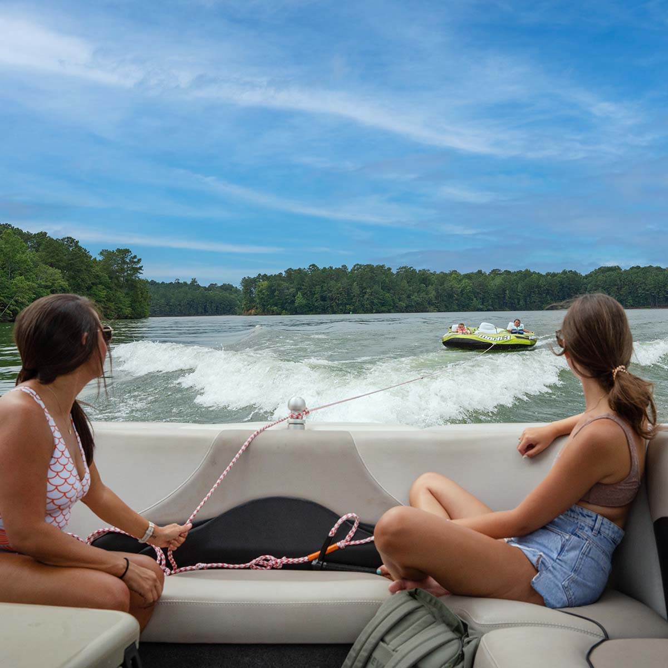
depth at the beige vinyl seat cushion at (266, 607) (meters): 3.18
